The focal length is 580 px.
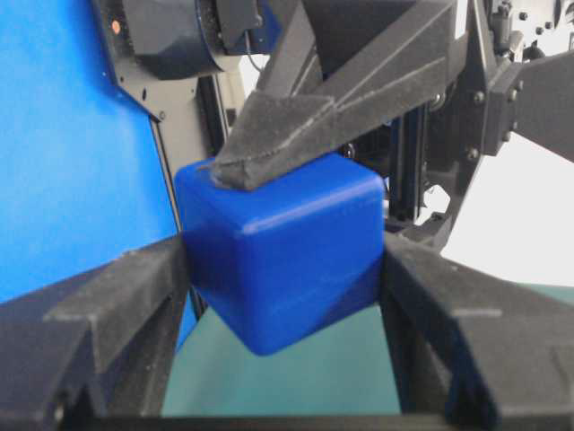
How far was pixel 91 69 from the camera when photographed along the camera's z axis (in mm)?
518

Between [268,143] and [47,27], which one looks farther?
[47,27]

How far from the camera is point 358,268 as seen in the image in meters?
0.136

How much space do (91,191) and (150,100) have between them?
119mm

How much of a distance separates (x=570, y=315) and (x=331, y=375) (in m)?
0.590

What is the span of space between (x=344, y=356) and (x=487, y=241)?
1.008m

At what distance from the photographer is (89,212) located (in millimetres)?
520

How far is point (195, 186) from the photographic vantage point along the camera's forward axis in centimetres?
14.1

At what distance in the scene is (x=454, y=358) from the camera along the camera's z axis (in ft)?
0.296

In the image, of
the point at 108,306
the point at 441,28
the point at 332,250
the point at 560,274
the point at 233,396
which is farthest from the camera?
the point at 560,274

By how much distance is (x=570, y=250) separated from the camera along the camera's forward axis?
1.483m

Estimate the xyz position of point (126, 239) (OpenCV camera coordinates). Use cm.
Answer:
(-15.5, 1.5, 57.9)

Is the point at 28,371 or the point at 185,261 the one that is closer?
the point at 28,371

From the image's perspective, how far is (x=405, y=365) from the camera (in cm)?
12.3

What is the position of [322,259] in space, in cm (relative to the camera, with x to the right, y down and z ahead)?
(0.9, 0.8, 13.2)

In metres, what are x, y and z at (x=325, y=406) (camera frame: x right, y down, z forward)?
(0.044, 0.193, 0.617)

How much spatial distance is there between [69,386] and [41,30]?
0.440m

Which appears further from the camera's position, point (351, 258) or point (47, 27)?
point (47, 27)

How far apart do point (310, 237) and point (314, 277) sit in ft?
0.035

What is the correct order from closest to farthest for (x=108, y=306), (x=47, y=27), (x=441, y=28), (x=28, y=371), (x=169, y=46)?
1. (x=28, y=371)
2. (x=108, y=306)
3. (x=441, y=28)
4. (x=47, y=27)
5. (x=169, y=46)

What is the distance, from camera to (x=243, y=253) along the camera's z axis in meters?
0.122

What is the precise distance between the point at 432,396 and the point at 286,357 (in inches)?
22.92

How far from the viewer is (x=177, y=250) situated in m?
0.140
